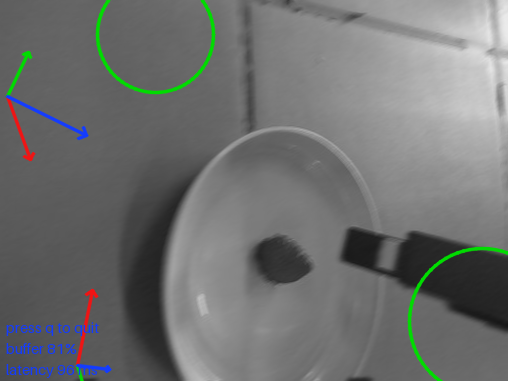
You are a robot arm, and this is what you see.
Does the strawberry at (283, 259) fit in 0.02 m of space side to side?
no

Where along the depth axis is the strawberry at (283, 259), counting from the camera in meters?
0.34

